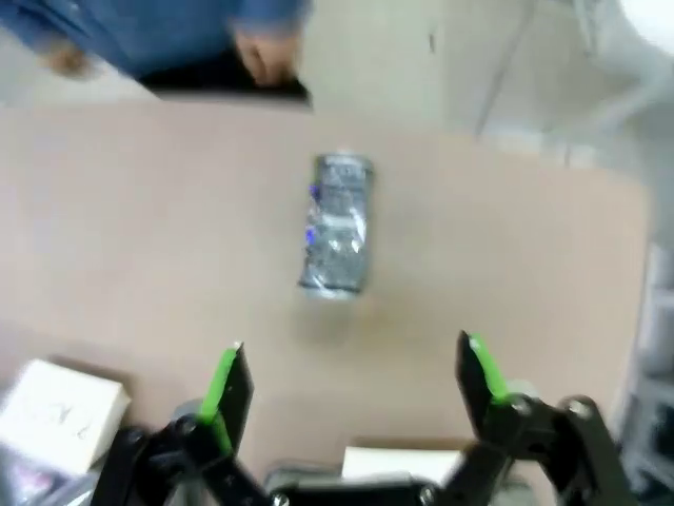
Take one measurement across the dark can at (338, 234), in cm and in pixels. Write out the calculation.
Real size ≈ 10.9 cm
Edges: (331, 297), (349, 152)
Apparent size = √((349 − 331)² + (297 − 152)²) = 146 px
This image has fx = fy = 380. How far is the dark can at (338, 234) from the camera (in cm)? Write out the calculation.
Distance = focal length × real size / apparent size = 380 × 10.9 / 146 = 28.4 cm
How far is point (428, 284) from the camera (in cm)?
32.6
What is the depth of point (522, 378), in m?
0.323
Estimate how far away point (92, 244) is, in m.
0.337
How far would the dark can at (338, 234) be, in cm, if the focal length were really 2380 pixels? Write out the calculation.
Distance = focal length × real size / apparent size = 2380 × 10.9 / 146 = 177.7 cm
